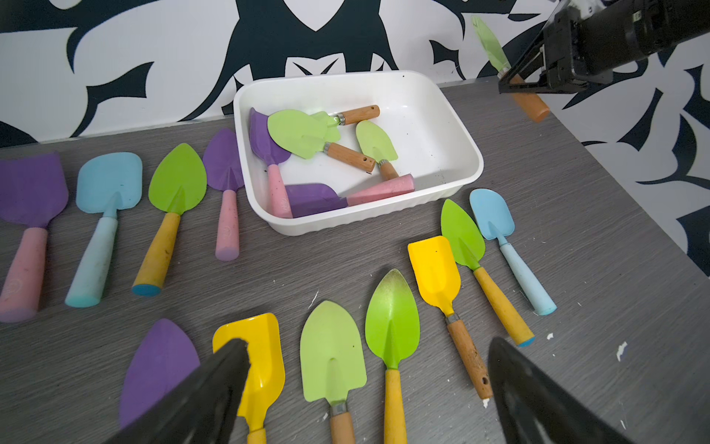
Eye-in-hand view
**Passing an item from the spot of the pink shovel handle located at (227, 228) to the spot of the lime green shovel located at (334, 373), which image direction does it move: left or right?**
right

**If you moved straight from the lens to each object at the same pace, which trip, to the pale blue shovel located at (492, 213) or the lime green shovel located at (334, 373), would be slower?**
the pale blue shovel

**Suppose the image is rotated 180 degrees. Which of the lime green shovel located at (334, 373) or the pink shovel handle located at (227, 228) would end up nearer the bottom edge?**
the pink shovel handle

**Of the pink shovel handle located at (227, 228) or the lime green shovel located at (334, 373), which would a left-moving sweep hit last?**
the pink shovel handle

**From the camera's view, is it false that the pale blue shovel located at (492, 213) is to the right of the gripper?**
no

